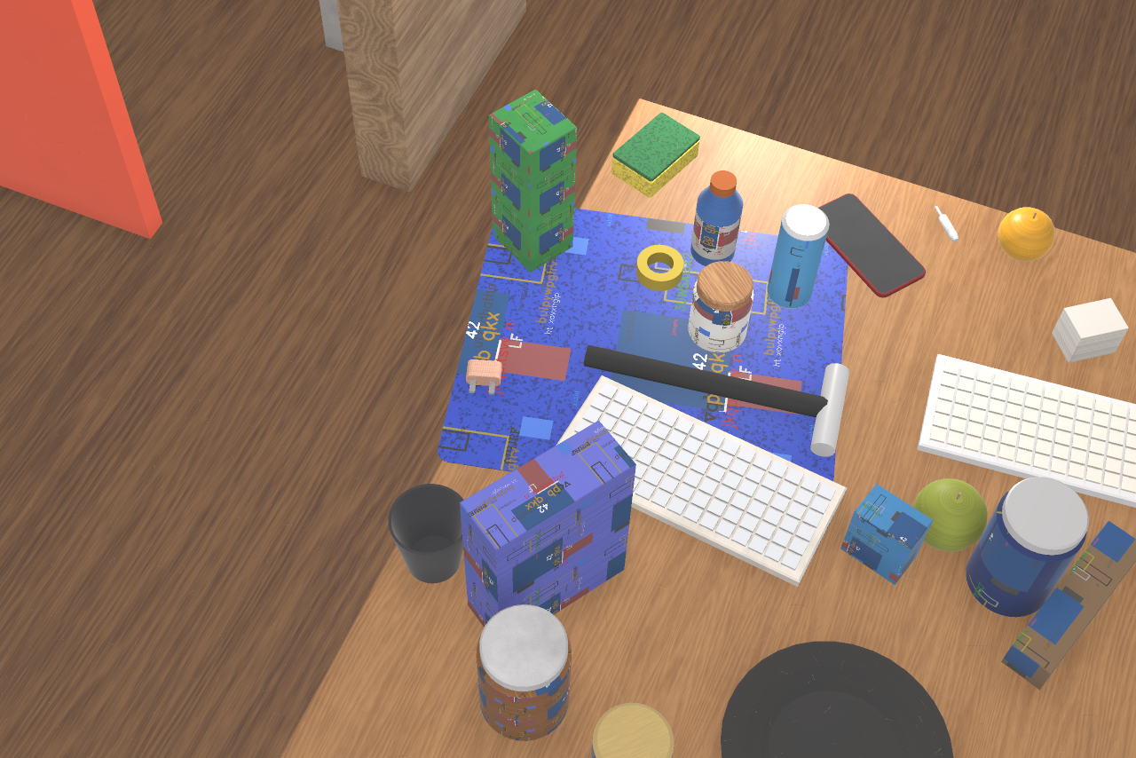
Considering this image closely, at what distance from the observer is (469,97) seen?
311.0 centimetres

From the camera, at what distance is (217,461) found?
8.559 ft

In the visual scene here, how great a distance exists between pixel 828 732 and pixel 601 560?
0.280 m

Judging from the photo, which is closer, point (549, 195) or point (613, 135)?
point (549, 195)

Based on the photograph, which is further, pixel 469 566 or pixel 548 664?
pixel 469 566

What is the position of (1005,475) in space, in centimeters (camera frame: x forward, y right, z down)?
(162.8, 48.2, 10.6)

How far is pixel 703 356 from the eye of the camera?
5.607 feet

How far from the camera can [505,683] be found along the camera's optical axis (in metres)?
1.341

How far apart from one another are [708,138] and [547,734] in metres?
0.828

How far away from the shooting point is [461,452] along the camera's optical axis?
5.346ft

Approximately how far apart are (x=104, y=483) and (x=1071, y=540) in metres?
1.740

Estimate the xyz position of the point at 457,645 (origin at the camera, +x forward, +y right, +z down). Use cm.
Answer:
(150.1, -11.2, 27.1)

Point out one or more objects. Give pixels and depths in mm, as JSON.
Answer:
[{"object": "keyboard", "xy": [715, 482], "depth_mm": 1598}, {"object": "box", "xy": [886, 533], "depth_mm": 1494}]

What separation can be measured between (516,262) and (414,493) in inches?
15.28

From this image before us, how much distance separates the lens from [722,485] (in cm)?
159.2

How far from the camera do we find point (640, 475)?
1598 mm

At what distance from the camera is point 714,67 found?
3189 millimetres

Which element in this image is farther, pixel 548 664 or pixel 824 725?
pixel 824 725
